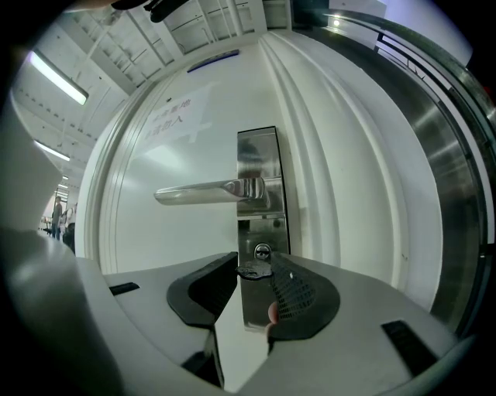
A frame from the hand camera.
For the lever handle, the width is twenty millimetres.
